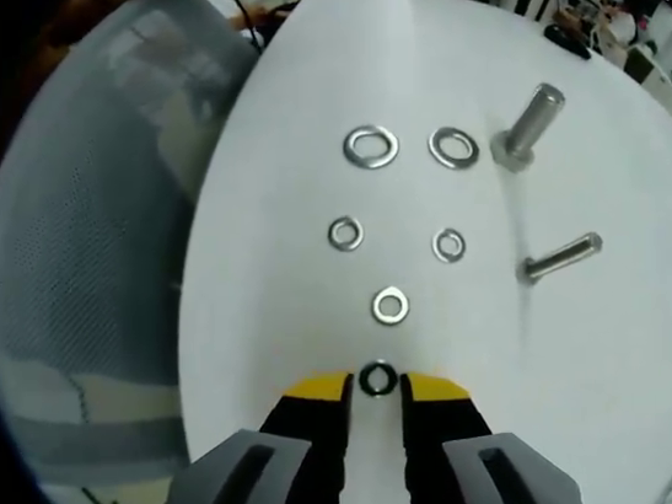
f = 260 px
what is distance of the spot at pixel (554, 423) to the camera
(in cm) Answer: Looks like 8.8 cm.
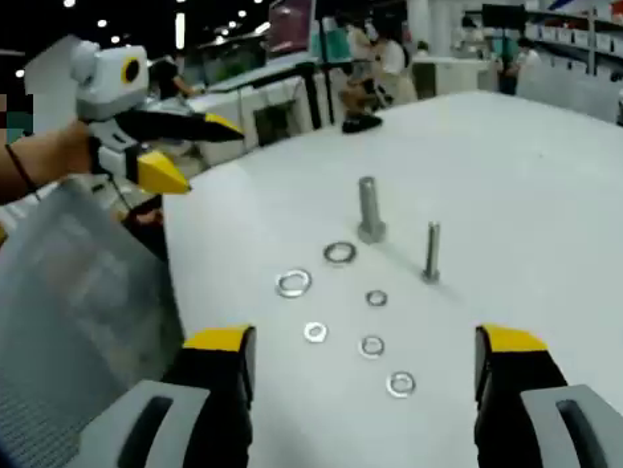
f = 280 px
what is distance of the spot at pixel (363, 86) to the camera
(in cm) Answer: Looks like 180.9 cm.
